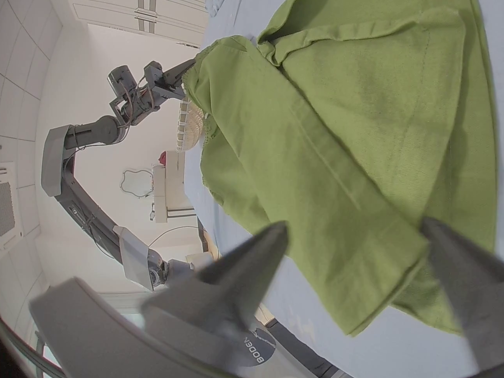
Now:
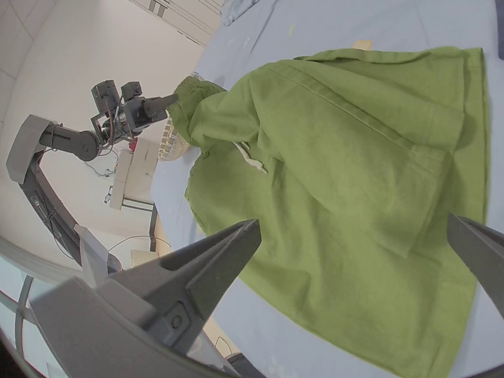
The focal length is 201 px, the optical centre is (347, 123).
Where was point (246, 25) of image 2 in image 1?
[228, 6]
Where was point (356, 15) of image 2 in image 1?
out of view
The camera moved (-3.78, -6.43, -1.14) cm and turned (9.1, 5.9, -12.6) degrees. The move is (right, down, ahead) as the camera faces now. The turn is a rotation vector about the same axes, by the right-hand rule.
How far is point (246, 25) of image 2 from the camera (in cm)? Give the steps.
In image 1: (228, 6)
Lens distortion: too large to triangulate
Depth by eye: about 62.9 cm
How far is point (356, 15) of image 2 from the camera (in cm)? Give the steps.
In image 1: out of view, so can't triangulate
Depth by eye: about 28.1 cm
